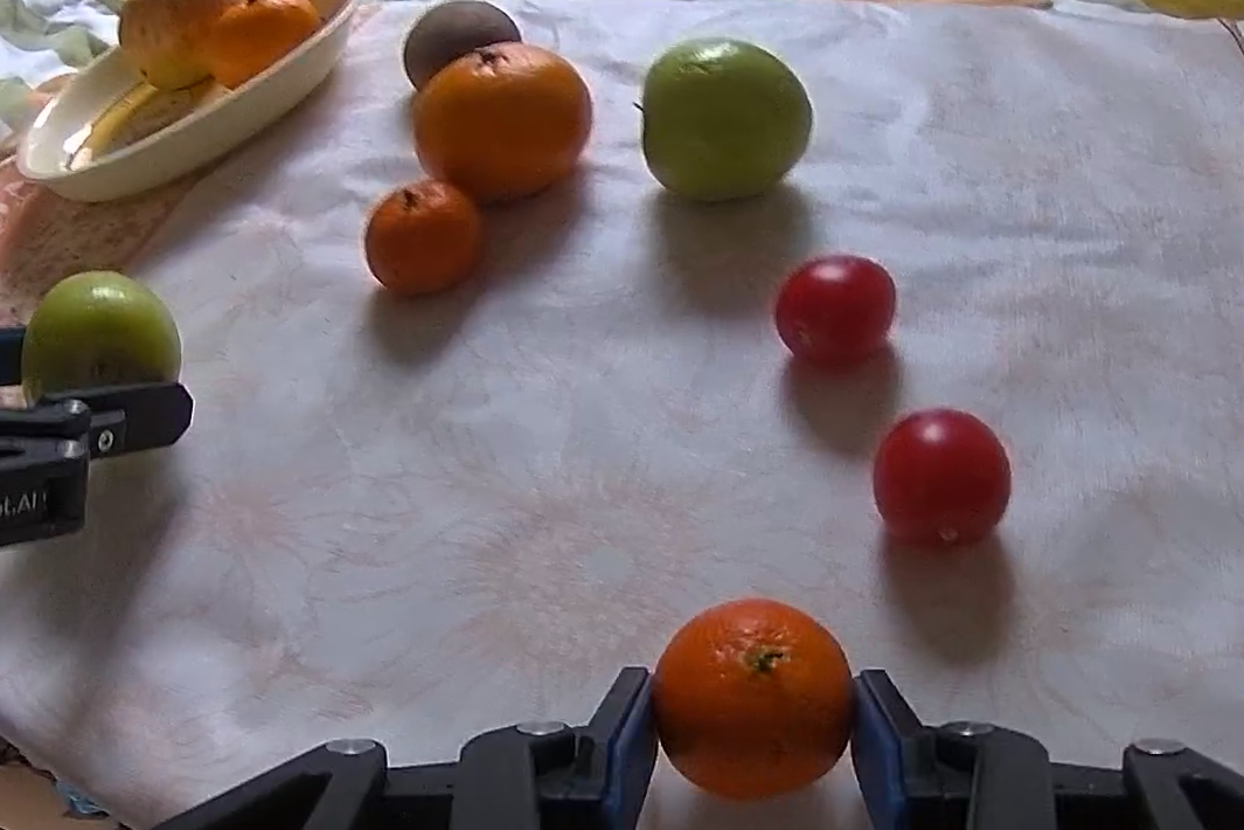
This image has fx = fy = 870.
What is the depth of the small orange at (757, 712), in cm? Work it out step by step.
Real span ≈ 3.1 cm
Edges: (730, 603), (778, 795)
Apparent span = sqrt((778 - 730)^2 + (795 - 603)^2) = 198 px
Distance = focal length * real span / apparent span = 870 * 3.1 / 198 = 13.6 cm
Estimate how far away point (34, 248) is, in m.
0.30
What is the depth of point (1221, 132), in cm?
29.1
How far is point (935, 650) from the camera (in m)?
0.18
